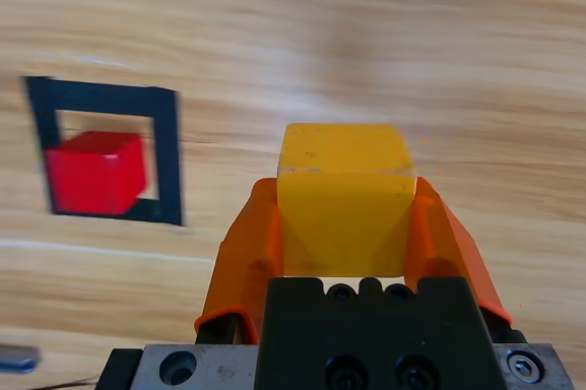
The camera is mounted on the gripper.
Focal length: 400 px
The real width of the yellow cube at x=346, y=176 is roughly 4 cm.
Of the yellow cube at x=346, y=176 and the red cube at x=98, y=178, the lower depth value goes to the yellow cube.
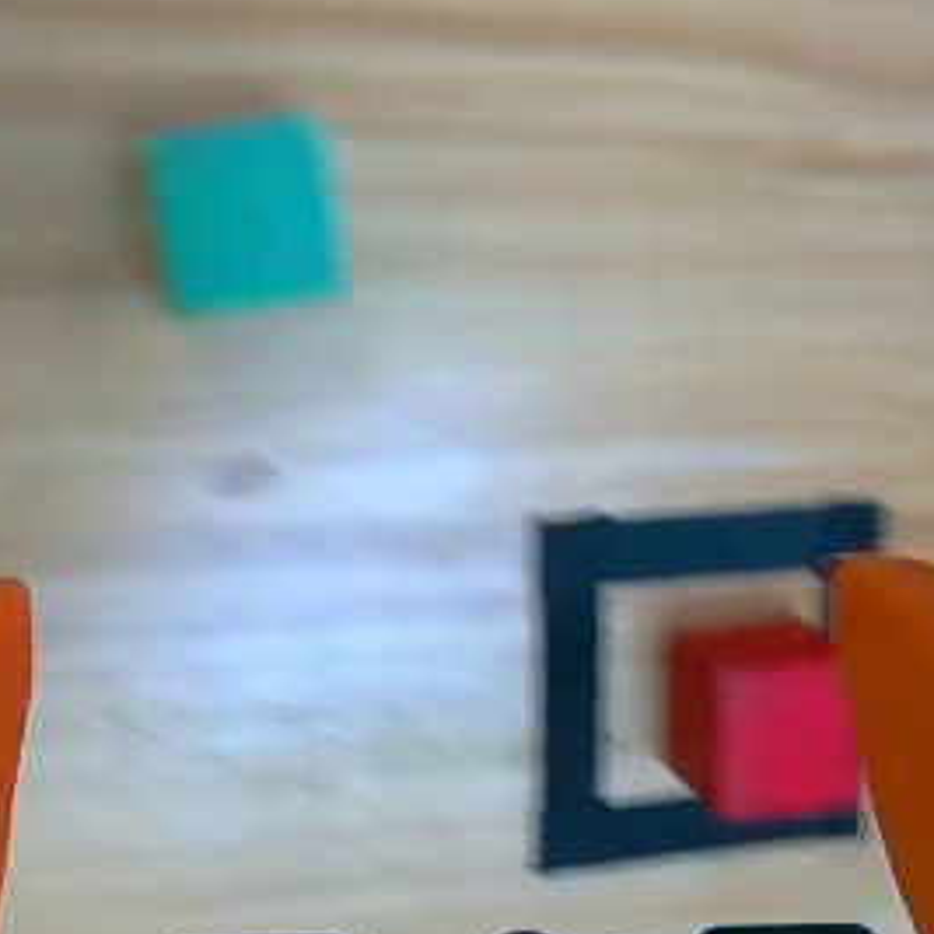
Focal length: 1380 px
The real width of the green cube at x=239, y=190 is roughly 4 cm.
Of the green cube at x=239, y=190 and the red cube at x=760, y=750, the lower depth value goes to the green cube.
